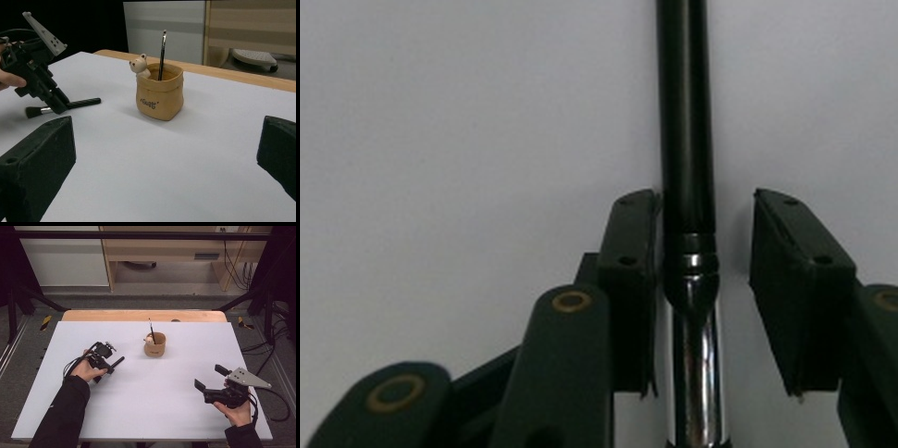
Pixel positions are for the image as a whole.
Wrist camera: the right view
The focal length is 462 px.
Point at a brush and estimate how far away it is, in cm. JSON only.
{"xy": [684, 107], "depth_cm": 9.2}
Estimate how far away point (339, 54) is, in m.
0.11
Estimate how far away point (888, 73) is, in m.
0.11
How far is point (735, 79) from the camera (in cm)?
11.1
